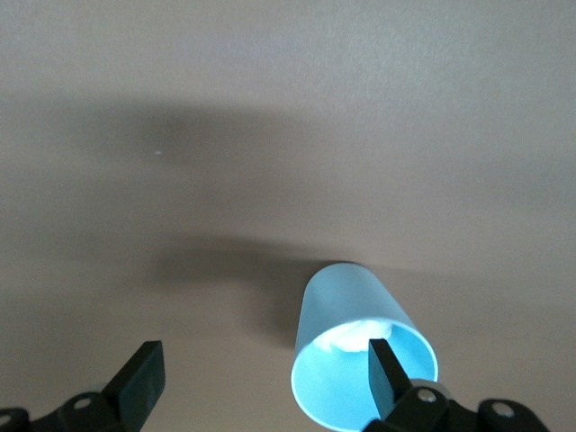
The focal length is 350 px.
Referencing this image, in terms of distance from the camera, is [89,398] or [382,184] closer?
[89,398]

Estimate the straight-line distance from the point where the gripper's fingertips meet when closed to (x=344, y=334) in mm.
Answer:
85

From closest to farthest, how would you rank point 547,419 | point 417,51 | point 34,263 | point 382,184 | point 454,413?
point 454,413 < point 417,51 < point 382,184 < point 34,263 < point 547,419

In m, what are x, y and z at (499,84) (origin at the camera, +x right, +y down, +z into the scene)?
(0.123, -0.078, 0.203)

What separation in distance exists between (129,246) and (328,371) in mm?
158

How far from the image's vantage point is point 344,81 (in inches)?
8.01

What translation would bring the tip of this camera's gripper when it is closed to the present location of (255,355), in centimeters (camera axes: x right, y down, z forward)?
(-1.6, 4.8, 10.5)

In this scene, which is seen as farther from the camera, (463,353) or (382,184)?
(463,353)

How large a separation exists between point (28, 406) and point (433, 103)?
0.388 m

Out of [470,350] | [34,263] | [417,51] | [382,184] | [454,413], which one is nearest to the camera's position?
[454,413]

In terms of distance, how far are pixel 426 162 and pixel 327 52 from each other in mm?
90

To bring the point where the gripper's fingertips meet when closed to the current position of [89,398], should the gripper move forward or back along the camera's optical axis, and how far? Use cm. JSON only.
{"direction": "back", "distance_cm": 5.8}

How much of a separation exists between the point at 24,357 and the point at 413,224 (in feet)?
1.026

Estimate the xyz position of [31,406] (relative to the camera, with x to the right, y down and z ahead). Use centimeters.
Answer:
(-21.6, 15.8, 28.9)

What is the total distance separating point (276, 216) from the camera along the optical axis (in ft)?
0.760

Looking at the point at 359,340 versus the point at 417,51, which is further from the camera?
the point at 359,340

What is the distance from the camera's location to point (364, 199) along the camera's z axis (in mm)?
227

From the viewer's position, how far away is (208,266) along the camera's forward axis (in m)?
0.244

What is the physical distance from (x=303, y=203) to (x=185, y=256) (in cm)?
9.0

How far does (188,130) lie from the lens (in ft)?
0.702

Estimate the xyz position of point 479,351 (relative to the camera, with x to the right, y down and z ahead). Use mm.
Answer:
(146, 103, 266)

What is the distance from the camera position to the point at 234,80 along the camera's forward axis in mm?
204

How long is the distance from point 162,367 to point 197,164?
0.400 feet

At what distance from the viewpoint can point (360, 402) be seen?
201 mm

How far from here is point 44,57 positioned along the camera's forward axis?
0.659 ft

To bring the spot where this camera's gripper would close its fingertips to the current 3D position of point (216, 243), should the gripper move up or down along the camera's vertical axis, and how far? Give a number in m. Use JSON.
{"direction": "up", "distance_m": 0.042}

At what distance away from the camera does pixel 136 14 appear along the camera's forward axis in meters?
0.193
